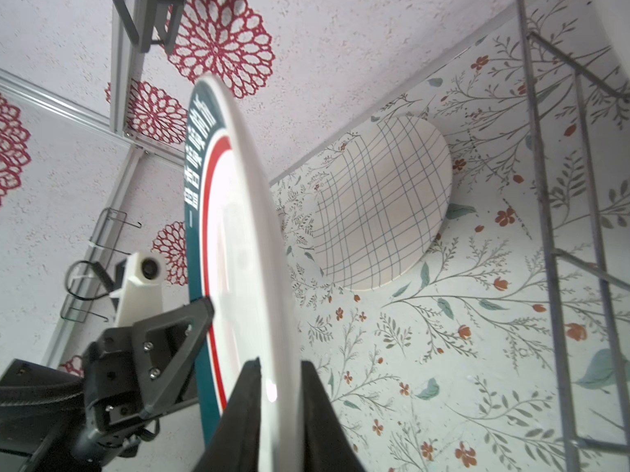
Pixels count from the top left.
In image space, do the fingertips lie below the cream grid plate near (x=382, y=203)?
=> Yes
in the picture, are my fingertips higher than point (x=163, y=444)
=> Yes
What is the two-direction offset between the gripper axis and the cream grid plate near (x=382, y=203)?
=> Right: 152 millimeters and down: 72 millimeters
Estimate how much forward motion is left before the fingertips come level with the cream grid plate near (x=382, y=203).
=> 319 millimeters
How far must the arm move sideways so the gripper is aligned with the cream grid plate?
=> Right: 152 millimeters
